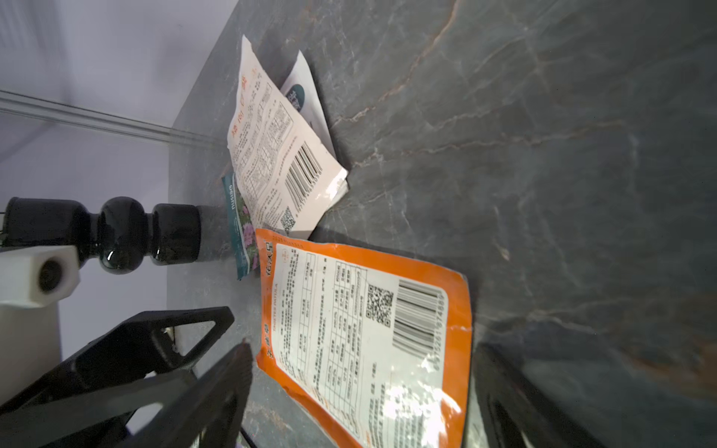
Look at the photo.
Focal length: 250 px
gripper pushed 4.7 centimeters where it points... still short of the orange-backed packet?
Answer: No.
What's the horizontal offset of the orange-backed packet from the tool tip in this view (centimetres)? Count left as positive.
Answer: -0.2
